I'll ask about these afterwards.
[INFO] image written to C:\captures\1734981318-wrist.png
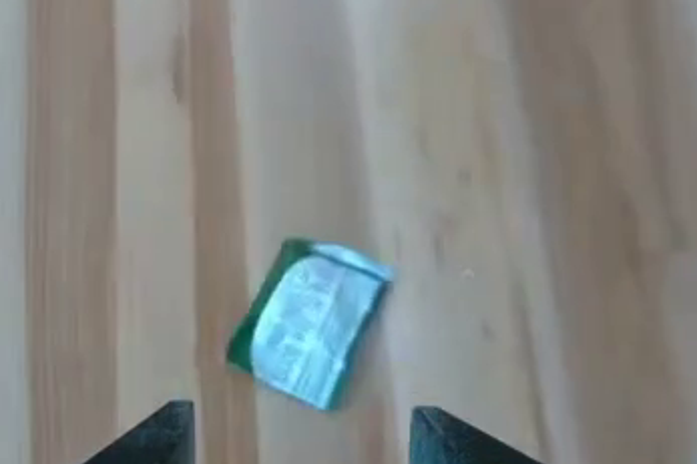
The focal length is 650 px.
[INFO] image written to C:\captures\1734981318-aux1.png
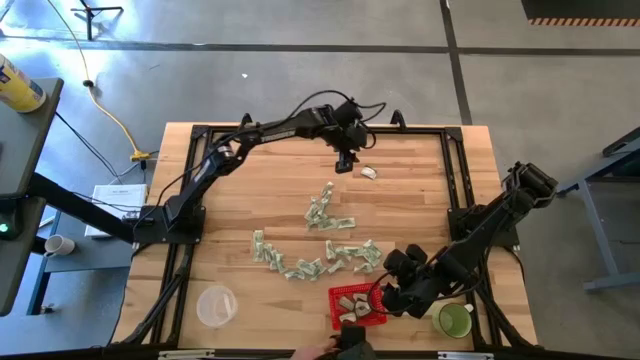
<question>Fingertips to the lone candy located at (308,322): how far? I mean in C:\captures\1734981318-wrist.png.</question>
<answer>0.102 m.</answer>
